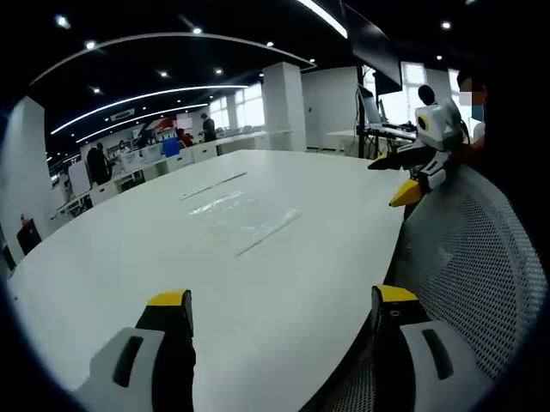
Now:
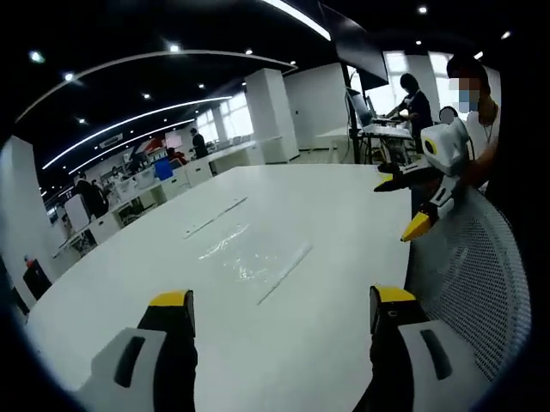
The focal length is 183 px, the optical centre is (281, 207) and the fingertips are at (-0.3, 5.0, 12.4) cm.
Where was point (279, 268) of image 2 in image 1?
[266, 227]
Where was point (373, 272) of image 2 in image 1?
[360, 240]
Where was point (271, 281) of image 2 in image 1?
[256, 237]
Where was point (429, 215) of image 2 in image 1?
[419, 181]
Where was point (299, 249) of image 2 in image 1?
[289, 214]
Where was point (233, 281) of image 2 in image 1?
[217, 236]
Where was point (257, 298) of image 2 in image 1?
[239, 250]
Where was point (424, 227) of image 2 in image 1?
[414, 193]
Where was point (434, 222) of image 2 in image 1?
[425, 193]
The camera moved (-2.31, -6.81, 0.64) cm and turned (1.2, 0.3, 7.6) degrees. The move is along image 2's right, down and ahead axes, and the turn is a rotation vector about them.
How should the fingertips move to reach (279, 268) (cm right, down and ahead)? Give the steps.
In image 1: (266, 227)
Lens distortion: too large to triangulate
Depth: about 34.3 cm
Right of the camera: about -0.3 cm
Down from the camera: about 11.9 cm
Offset = (right, down, depth) - fingertips = (-0.3, 11.9, 34.3) - (-0.3, 5.0, 12.4) = (0.0, 6.9, 21.9) cm
Would closing now pinch that exact spot? no
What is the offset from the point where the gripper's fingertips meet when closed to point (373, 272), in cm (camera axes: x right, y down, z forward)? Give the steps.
In image 1: (360, 240)
Lens distortion: too large to triangulate
Depth: about 27.4 cm
Right of the camera: about 16.0 cm
Down from the camera: about 11.3 cm
Offset = (right, down, depth) - fingertips = (16.0, 11.3, 27.4) - (-0.3, 5.0, 12.4) = (16.3, 6.3, 15.0) cm
Would closing now pinch that exact spot? no
